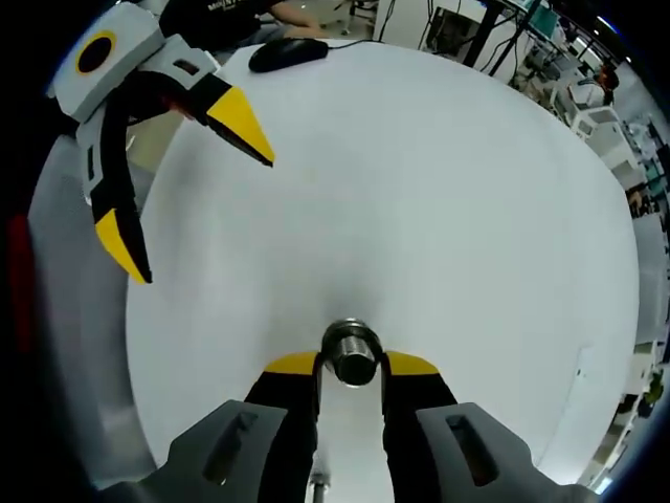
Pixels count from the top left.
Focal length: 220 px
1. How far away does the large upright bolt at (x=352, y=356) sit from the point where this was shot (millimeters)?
93 mm, roughly.
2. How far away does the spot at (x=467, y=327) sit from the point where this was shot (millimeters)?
156 mm, roughly.
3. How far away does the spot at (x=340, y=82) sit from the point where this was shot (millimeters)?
202 mm, roughly.
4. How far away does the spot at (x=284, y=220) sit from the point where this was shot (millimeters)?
168 mm, roughly.
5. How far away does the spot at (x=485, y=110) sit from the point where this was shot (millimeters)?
205 mm, roughly.
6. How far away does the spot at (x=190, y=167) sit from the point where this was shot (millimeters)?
177 mm, roughly.
